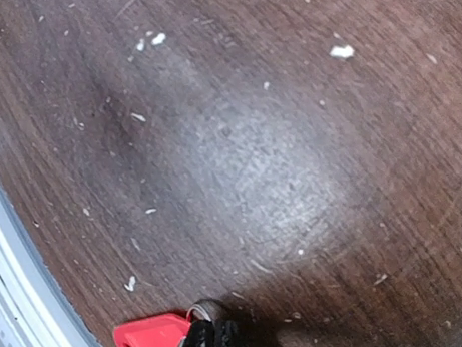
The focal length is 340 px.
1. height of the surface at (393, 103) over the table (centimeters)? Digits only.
0
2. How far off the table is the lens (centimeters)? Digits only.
7
